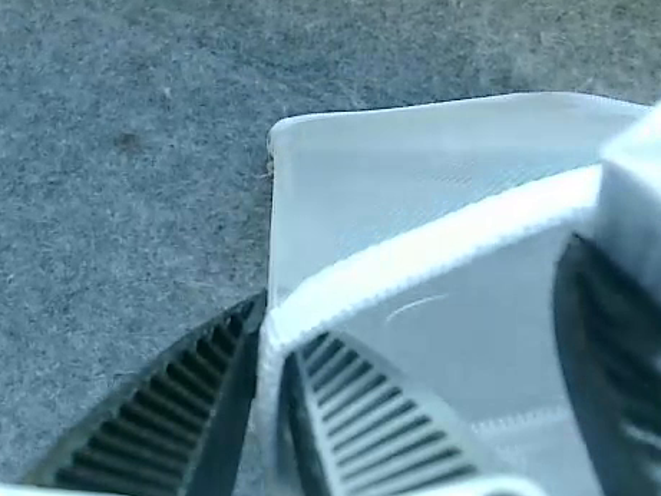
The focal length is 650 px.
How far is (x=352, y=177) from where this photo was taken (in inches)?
10.76

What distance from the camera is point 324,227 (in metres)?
0.270

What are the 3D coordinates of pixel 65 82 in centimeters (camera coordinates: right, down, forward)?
(-12.5, -7.8, 29.7)

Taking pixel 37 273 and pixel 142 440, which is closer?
pixel 142 440

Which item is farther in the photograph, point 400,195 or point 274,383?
point 400,195

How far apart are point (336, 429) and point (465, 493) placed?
0.025m

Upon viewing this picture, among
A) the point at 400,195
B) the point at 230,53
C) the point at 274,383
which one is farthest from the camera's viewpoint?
the point at 230,53

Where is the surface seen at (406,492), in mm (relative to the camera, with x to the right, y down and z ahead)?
(10, 31, 86)

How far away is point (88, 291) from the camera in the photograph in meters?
0.281

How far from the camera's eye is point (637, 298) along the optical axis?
0.112 metres

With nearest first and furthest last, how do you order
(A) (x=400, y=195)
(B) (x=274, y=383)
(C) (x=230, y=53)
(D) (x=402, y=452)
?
(D) (x=402, y=452) < (B) (x=274, y=383) < (A) (x=400, y=195) < (C) (x=230, y=53)

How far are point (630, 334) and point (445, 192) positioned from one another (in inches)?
6.57

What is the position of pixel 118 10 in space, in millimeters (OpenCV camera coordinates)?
(-102, -114, 302)

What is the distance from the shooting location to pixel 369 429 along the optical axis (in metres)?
0.096

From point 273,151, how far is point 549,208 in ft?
0.619

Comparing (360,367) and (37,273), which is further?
(37,273)

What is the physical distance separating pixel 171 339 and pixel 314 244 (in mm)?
74

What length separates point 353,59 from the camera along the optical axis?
0.297 metres

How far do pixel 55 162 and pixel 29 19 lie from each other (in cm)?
7.5

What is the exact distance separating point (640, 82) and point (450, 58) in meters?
0.083

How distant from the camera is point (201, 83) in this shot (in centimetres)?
29.6

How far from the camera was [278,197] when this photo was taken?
0.281 m

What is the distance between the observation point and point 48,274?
0.926 feet
